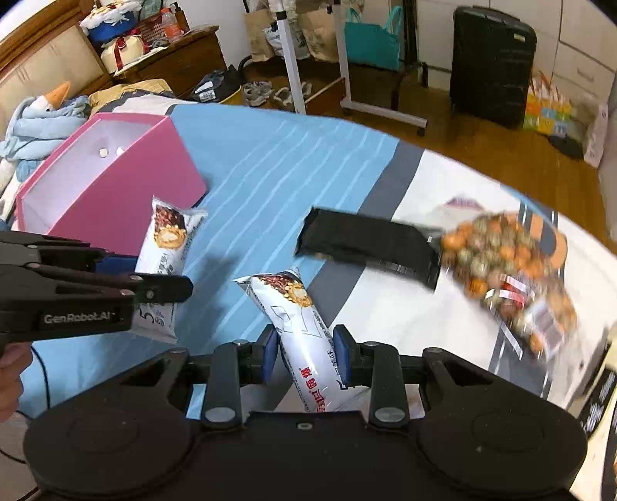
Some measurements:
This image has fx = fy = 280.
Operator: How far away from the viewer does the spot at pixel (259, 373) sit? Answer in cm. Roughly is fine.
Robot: 10 cm.
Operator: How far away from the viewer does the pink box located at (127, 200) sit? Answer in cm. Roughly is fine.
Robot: 23 cm.
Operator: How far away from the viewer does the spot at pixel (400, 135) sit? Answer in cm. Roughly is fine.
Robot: 100 cm.
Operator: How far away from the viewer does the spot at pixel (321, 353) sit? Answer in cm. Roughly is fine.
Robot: 13 cm.
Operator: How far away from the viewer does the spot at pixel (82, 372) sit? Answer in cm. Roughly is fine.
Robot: 22 cm.
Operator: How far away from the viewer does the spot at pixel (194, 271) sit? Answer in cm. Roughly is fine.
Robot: 26 cm.
